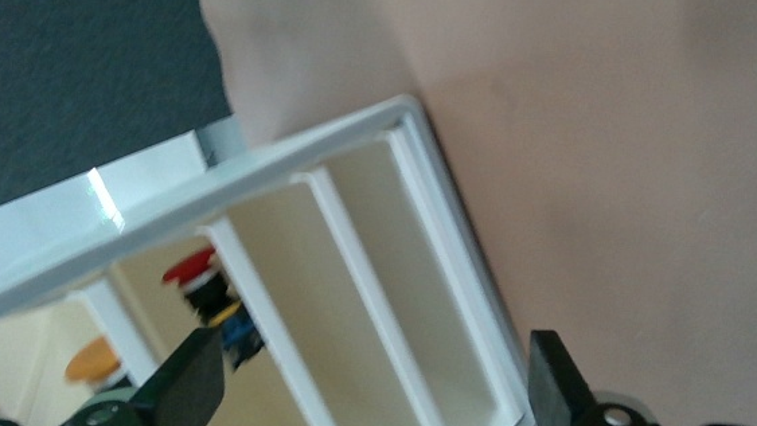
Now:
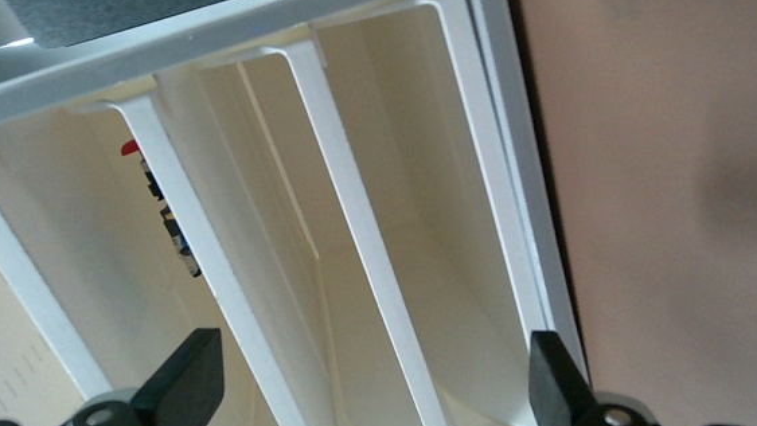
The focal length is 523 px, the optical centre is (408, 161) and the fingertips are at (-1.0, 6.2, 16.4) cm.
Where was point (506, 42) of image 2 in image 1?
[433, 151]
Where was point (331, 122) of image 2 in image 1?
[342, 218]
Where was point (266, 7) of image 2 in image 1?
[299, 150]
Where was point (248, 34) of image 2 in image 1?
[284, 168]
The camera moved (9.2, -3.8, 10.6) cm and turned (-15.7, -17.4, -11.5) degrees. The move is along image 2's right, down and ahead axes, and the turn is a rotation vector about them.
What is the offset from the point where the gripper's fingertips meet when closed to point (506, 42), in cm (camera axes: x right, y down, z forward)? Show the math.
Same point in image 1: (433, 151)
Lens distortion: small
Without the rotation = (433, 151) rotated by (15.7, 17.4, 11.5) degrees = (622, 21)
Shift in x = 622 − 506 = 116 px
Pixels from centre = 622 − 408 = 214 px
Depth = (focal length × move right − pixels from centre × move ahead) ÷ shift = (523 × 9.2 − 214 × 10.6) ÷ 116 = (4811.6 − 2268.4) ÷ 116 = 2543.2 ÷ 116 = 21.9 cm
Right of the camera = (x − centre x) × depth ÷ focal length = (506 − 408) × 21.9 ÷ 523 = 4.1 cm
Down from the camera = (y − centre y) × depth ÷ focal length = (42 − 161) × 21.9 ÷ 523 = -5.0 cm
Offset = (right, down, depth) − fingertips = (4.1, -5.0, 21.9) − (-1.0, 6.2, 16.4) = (5.1, -11.2, 5.5) cm
Between the fingers? no
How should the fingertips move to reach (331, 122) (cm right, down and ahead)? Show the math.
Same point in image 1: (342, 218)
Lens distortion: small
Without the rotation = (342, 218) rotated by (15.7, 17.4, 11.5) degrees = (507, 75)
Shift in x = 507 − 331 = 176 px
Pixels from centre = 507 − 408 = 99 px
Depth = (focal length × move right − pixels from centre × move ahead) ÷ shift = (523 × 9.2 − 99 × 10.6) ÷ 176 = (4811.6 − 1049.4) ÷ 176 = 3762.2 ÷ 176 = 21.4 cm
Right of the camera = (x − centre x) × depth ÷ focal length = (331 − 408) × 21.4 ÷ 523 = -3.2 cm
Down from the camera = (y − centre y) × depth ÷ focal length = (122 − 161) × 21.4 ÷ 523 = -1.6 cm
Offset = (right, down, depth) − fingertips = (-3.2, -1.6, 21.4) − (-1.0, 6.2, 16.4) = (-2.2, -7.8, 5.0) cm
Between the fingers? no
